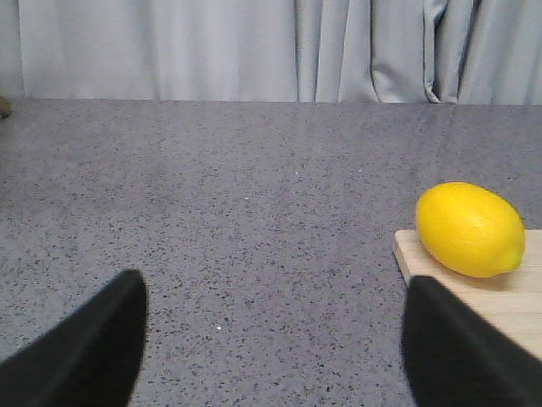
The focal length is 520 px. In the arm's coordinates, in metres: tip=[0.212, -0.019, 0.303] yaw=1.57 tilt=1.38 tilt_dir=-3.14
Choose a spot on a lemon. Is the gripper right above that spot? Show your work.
Lemon: pixel (472, 231)
Going straight down, the gripper lands: below the picture
Gap right in the picture ≈ 0.145 m
Gap up in the picture ≈ 0.215 m
Picture right, in the arm's axes = (cos(yaw), sin(yaw)) = (cos(1.57), sin(1.57)) = (0.001, 1.000)
Picture up, in the arm's axes = (-sin(yaw), cos(yaw)) = (-1.000, 0.001)
Move = gap right · picture right + gap up · picture up = 0.145 · (0.001, 1.000) + 0.215 · (-1.000, 0.001) = (-0.215, 0.145) m
New position = tip + move = (0.212, -0.019) + (-0.215, 0.145) = (-0.003, 0.126) m
Length of the move = √((-0.215)² + 0.145²) = 0.259 m
Lined up (within 0.02 m)? 0.259 ≥ 0.02, so no
